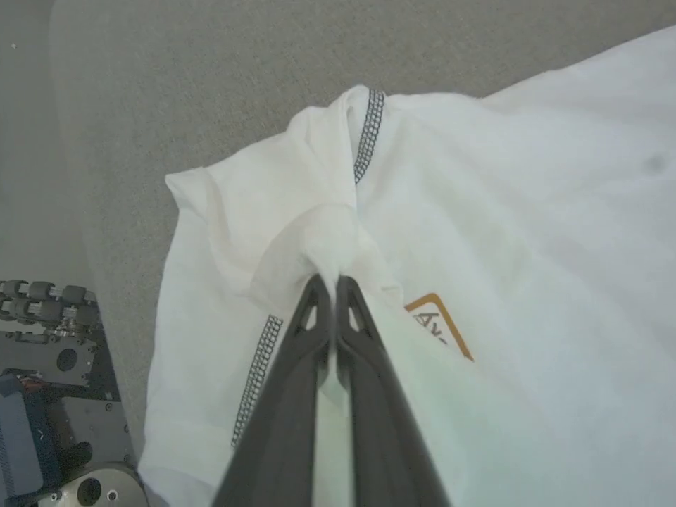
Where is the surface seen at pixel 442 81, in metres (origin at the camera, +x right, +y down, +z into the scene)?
(0.056, -0.093, 0.189)

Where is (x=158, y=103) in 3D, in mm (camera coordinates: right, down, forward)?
(-110, -92, 205)

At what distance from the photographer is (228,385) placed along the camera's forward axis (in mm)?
148

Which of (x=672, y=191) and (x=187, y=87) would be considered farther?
(x=187, y=87)

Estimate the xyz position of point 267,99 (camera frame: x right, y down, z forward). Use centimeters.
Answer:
(-4.0, -8.8, 19.6)

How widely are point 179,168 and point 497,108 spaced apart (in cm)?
17.1

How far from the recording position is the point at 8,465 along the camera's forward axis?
13.07 inches

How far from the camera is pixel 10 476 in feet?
1.08

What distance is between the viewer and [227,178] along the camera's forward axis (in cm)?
17.1

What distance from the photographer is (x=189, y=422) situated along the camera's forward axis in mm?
145

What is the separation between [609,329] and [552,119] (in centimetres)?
10.1

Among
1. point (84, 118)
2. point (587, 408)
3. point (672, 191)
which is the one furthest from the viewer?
point (84, 118)

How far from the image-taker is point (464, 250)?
15.6cm

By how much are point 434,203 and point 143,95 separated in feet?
0.62

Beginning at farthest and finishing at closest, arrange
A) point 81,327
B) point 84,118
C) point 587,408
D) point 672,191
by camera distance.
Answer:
point 81,327, point 84,118, point 672,191, point 587,408

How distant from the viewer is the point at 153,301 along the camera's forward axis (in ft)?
0.56

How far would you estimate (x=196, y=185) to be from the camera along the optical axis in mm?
172

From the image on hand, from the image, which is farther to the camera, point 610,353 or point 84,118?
point 84,118

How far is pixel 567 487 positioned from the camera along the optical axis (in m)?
0.13

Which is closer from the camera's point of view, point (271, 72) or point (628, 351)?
point (628, 351)

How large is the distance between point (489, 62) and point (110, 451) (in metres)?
0.49

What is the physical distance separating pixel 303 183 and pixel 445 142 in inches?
2.77

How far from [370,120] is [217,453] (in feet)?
0.54
